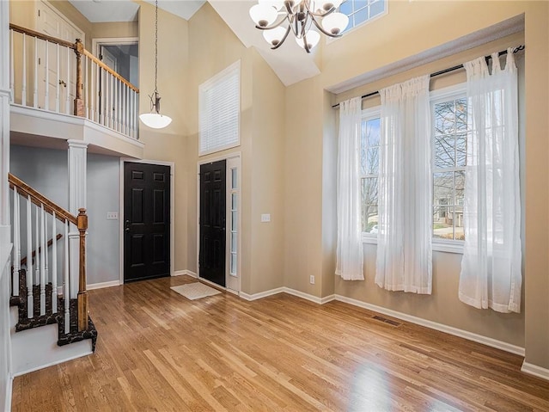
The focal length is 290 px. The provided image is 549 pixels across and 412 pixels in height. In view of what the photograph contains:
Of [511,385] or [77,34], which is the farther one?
[77,34]

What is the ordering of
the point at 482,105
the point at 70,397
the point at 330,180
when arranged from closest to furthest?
1. the point at 70,397
2. the point at 482,105
3. the point at 330,180

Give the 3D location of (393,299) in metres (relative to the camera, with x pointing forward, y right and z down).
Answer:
(3.66, 1.50, 1.18)

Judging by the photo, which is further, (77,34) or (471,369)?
(77,34)

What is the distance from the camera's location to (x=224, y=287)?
479cm

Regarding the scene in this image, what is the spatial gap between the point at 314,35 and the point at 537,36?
1.84 meters

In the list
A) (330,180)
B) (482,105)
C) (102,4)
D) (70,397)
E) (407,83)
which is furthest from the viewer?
(102,4)

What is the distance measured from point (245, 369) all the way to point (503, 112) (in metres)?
3.33

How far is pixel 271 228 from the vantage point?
4547 mm

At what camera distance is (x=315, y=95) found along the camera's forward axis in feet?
13.8

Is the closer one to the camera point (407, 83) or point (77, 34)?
point (407, 83)

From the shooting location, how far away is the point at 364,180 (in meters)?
3.99

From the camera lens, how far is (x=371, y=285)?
3889 millimetres

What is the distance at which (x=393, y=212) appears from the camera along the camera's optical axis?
11.5 feet

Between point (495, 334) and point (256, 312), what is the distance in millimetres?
2584

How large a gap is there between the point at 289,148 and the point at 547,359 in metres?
3.69

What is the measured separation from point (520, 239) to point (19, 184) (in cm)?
455

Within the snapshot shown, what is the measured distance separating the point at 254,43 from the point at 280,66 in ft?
1.59

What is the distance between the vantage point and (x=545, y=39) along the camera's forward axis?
7.86 ft

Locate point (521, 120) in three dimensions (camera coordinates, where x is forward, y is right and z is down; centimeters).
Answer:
(270, 229, -79)

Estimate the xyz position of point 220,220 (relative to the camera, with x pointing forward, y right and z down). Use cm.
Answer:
(492, -92, 25)

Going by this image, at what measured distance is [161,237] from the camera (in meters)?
5.55

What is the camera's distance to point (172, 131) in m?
5.70
